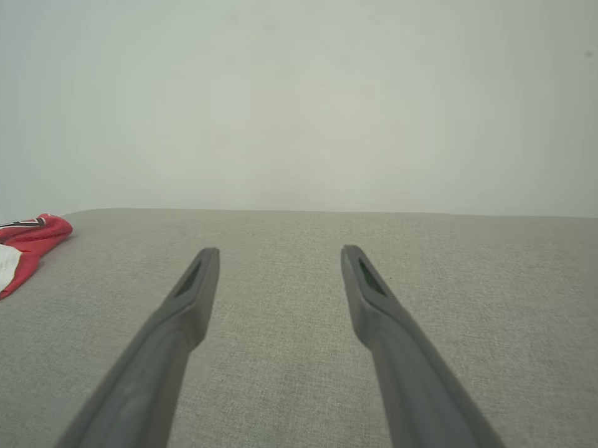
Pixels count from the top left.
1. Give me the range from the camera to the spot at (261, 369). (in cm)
21.5 centimeters
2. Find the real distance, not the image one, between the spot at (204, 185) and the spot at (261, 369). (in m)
0.557 meters
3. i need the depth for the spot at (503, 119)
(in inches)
20.1 inches
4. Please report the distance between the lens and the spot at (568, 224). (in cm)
37.9 centimeters
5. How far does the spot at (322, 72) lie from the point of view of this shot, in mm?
549 millimeters
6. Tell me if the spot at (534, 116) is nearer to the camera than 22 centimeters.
no
